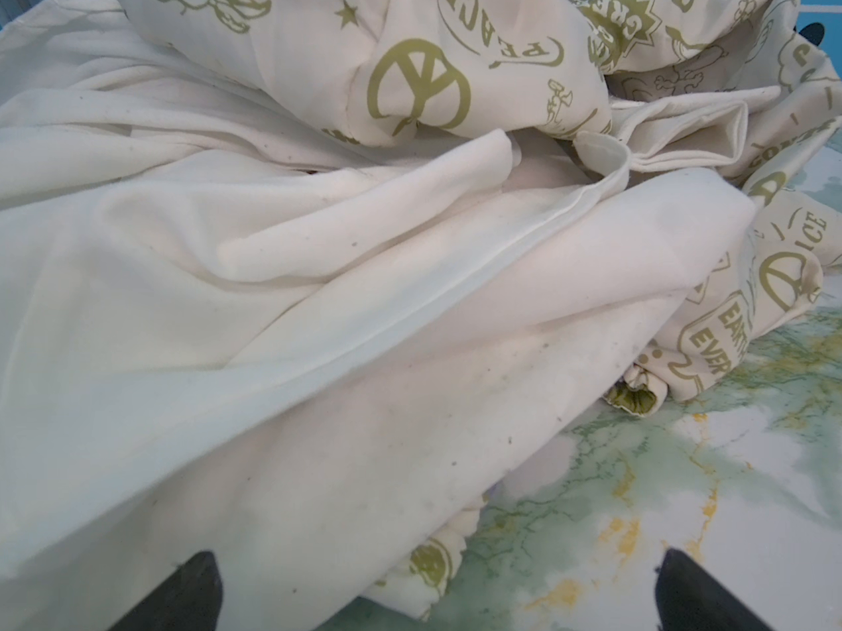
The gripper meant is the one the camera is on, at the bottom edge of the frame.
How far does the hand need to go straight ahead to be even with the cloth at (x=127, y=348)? 1.7 in
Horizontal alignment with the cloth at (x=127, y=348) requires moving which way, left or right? left
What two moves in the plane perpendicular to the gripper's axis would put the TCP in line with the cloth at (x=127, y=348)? left 3.2 in, up 1.1 in
